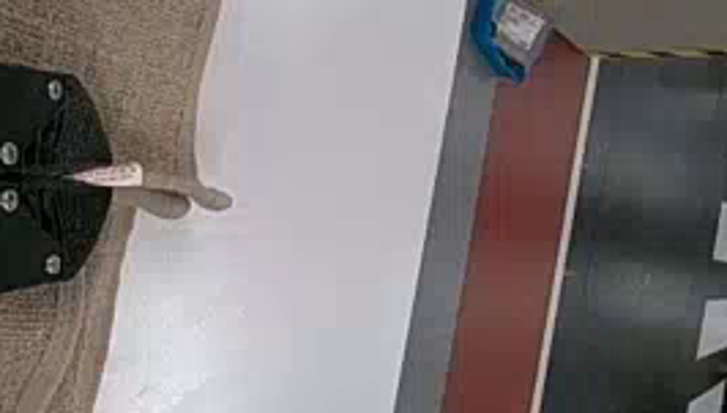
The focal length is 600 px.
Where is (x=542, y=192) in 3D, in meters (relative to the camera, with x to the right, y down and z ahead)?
(0.753, -0.062, 2.593)

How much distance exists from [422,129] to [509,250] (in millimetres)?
2110

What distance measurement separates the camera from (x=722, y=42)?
2.251 meters

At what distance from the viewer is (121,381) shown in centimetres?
24.5

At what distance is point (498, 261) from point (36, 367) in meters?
2.243

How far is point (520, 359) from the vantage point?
2670mm

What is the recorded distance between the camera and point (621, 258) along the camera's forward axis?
3637 millimetres

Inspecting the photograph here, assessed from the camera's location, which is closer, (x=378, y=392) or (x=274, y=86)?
(x=274, y=86)

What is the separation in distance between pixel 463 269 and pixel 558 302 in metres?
1.008

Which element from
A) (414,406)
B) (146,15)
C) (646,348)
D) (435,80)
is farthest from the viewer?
(646,348)

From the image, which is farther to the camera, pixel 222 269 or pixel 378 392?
pixel 378 392

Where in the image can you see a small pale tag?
(110, 176)

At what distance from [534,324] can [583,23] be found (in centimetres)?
129.3

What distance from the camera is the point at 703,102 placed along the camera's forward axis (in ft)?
15.767

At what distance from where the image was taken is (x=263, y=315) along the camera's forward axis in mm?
300

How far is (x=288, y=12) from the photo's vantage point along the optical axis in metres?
0.282

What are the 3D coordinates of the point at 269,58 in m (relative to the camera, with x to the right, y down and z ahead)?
(-0.045, -0.070, 0.277)

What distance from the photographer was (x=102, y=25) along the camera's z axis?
206 millimetres
